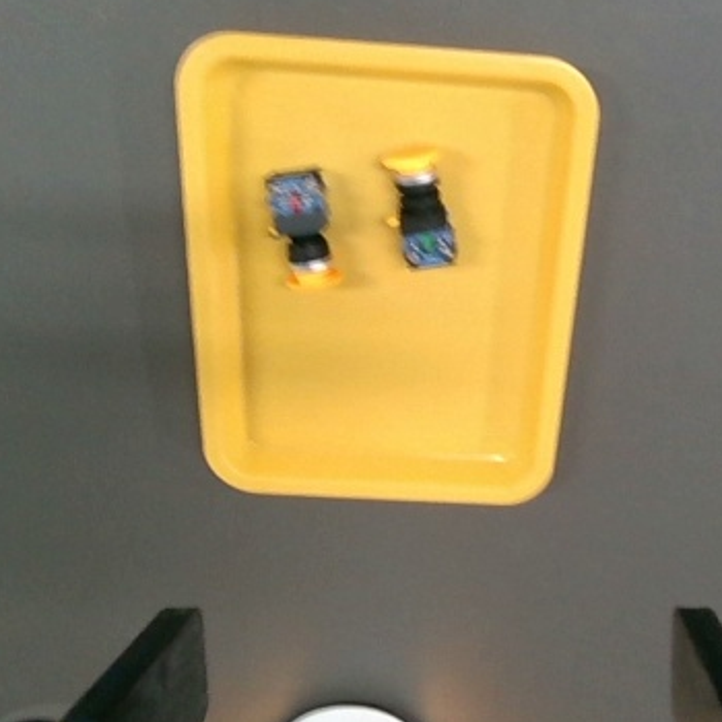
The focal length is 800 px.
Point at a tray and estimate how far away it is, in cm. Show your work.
Position in the image: (390, 438)
Endpoints: (357, 497), (391, 44)
Size in pixels = sqrt((391 - 357)^2 + (497 - 44)^2) = 454 px
Actual size ≈ 33.4 cm
Distance = focal length * actual size / size in pixels = 800 * 33.4 / 454 = 58.9 cm
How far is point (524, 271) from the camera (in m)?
0.582
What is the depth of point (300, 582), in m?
0.692
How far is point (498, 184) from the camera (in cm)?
55.6
